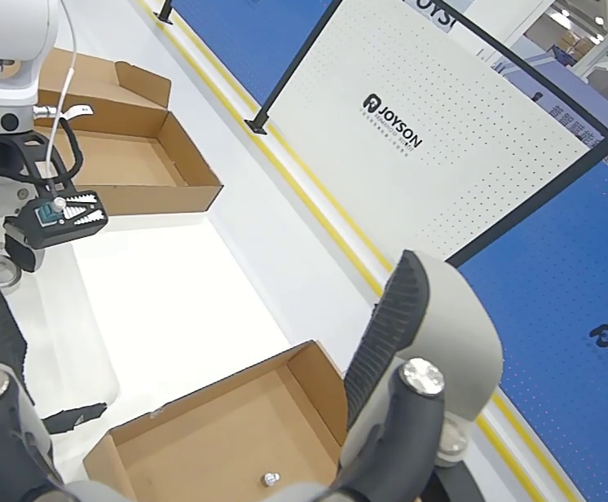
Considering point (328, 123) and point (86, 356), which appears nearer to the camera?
point (86, 356)

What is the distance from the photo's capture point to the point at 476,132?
6.350 feet

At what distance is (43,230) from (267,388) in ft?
1.131

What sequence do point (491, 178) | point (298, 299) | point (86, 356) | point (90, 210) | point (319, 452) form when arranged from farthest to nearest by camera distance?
point (491, 178) > point (298, 299) > point (319, 452) > point (86, 356) > point (90, 210)

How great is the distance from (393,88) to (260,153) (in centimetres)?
75.7

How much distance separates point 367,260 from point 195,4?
6.693ft

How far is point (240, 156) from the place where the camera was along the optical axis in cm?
213.9

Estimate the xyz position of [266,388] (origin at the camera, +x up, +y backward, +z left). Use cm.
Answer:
(-18.2, -50.9, 5.1)

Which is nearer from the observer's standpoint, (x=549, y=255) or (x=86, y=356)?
(x=86, y=356)

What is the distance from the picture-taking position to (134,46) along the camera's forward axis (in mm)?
2163

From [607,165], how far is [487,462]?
1314 millimetres

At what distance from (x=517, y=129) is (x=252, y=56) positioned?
147.4cm

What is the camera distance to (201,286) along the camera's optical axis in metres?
0.557

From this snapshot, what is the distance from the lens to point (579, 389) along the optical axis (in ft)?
5.999

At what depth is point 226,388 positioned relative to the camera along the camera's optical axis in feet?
1.467

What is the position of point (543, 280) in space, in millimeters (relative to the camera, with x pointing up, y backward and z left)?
(-137, -1864, -981)

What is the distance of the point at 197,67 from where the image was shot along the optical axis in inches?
93.22

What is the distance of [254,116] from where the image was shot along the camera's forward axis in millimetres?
2380

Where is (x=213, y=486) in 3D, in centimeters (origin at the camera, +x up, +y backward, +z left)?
(-24.2, -39.0, 9.2)

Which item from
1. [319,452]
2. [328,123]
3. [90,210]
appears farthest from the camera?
[328,123]

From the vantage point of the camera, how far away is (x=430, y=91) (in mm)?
1990

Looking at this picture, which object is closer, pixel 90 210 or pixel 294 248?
pixel 90 210

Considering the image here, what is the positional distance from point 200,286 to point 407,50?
6.209ft
